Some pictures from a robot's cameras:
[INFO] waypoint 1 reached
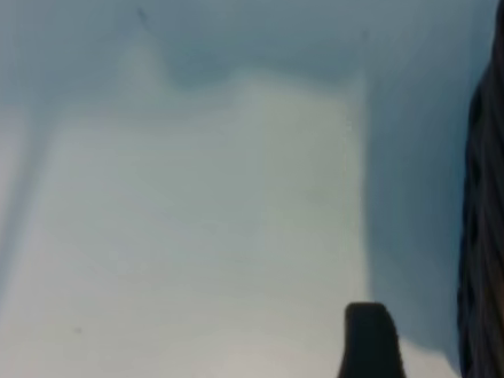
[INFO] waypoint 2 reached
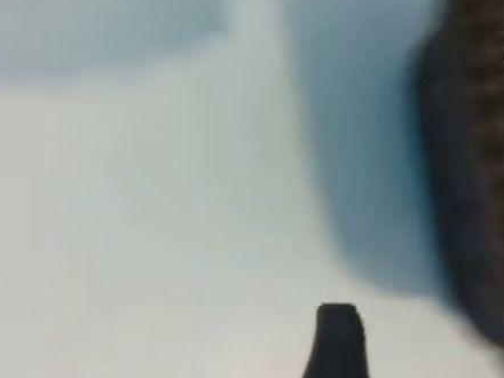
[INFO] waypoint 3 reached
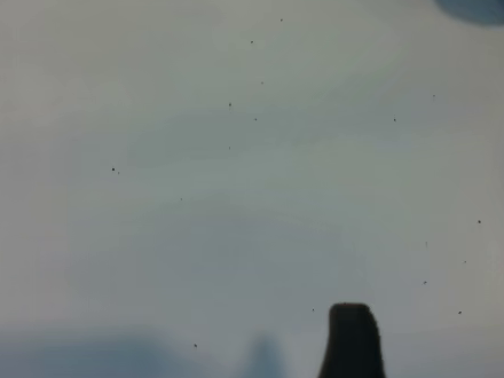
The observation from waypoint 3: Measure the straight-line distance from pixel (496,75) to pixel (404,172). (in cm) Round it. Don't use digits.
ten centimetres
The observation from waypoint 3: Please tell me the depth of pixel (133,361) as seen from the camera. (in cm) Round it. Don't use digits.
thirty-one centimetres
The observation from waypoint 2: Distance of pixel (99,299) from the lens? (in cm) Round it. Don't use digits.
twenty-seven centimetres
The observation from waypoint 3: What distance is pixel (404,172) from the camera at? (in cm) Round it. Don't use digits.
thirty-five centimetres
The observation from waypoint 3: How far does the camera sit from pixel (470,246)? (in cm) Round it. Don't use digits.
thirty-three centimetres
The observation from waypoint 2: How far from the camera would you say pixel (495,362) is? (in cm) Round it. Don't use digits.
thirty-three centimetres
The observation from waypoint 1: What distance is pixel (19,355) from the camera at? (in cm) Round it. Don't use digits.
twenty-six centimetres
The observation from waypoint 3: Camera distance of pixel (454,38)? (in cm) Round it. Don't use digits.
forty centimetres
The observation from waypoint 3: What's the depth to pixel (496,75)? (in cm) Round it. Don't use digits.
thirty-eight centimetres
